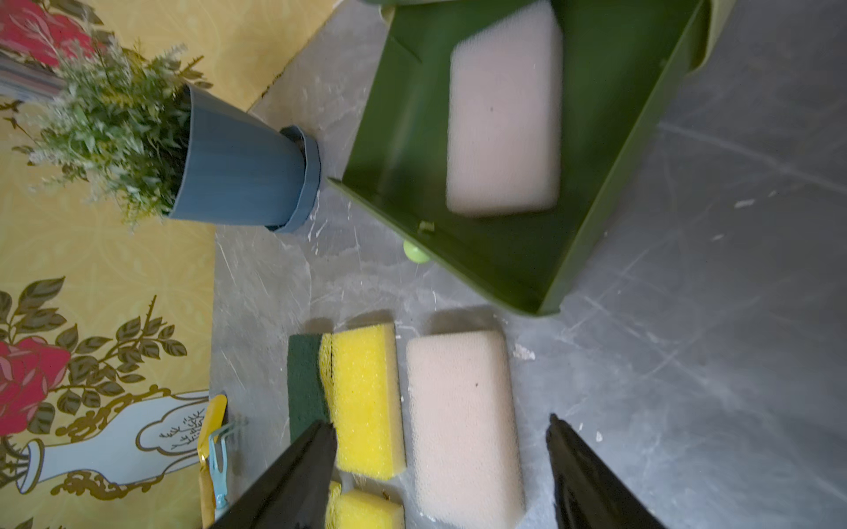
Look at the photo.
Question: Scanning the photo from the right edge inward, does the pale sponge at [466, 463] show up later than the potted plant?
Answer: no

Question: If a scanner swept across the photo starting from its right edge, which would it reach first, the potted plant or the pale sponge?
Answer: the pale sponge

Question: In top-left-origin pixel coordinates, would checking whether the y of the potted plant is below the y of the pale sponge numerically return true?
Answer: yes

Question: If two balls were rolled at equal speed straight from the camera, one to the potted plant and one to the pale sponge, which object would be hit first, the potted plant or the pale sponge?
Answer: the pale sponge

